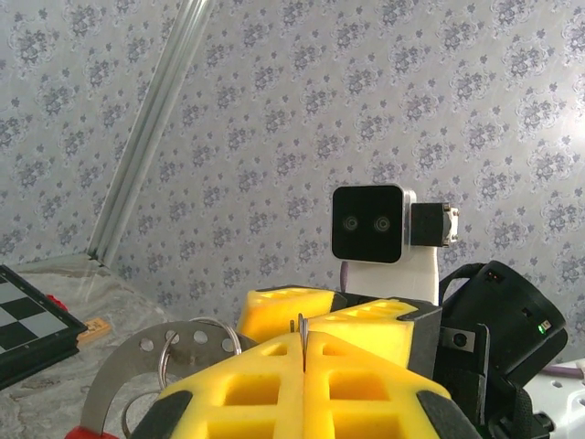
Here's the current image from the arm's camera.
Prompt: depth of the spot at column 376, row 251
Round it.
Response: 19 cm.

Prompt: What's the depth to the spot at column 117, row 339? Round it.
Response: 57 cm.

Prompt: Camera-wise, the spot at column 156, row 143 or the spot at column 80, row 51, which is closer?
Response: The spot at column 80, row 51.

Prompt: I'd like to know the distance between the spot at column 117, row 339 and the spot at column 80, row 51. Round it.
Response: 47 cm.

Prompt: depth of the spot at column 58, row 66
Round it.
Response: 55 cm.

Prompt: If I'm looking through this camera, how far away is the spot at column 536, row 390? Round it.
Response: 27 cm.

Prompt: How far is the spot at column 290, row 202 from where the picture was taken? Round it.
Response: 70 cm.

